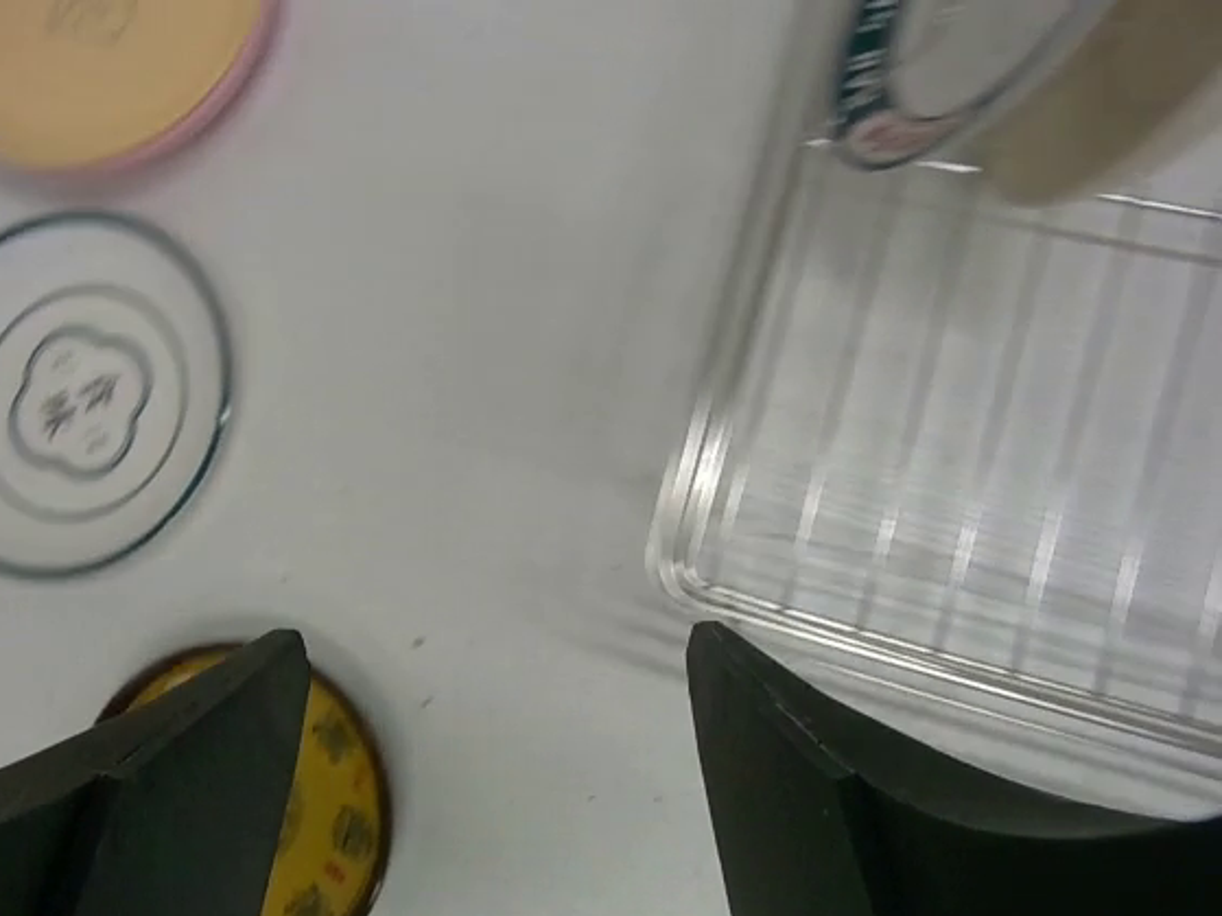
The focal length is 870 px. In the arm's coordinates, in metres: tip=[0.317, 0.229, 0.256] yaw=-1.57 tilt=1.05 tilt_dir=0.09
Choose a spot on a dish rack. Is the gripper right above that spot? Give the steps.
Dish rack: pixel (943, 490)
Spot straight below the gripper: (601, 662)
Error right in the picture ~ 0.145 m
Error up in the picture ~ 0.068 m
Picture right, in the arm's axes = (cos(yaw), sin(yaw)) = (cos(-1.57), sin(-1.57)) = (0.001, -1.000)
Picture up, in the arm's axes = (-sin(yaw), cos(yaw)) = (1.000, 0.001)
Move = error right * picture right + error up * picture up = 0.145 * (0.001, -1.000) + 0.068 * (1.000, 0.001) = (0.068, -0.145) m
New position = tip + move = (0.317, 0.229) + (0.068, -0.145) = (0.385, 0.084) m
Distance to move = sqrt(0.068**2 + (-0.145)**2) = 0.160 m
Lined up (within 0.02 m)? 0.160 >= 0.02, so no
